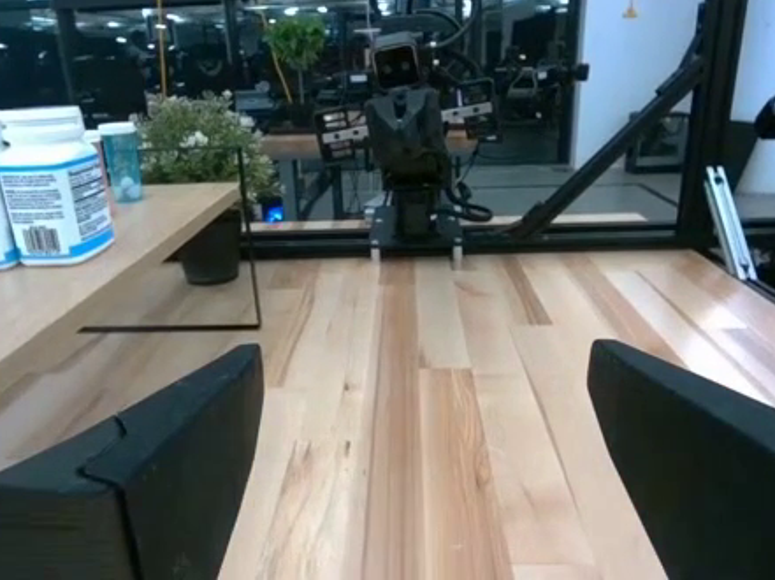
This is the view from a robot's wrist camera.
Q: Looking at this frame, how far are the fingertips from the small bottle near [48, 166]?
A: 0.265 meters
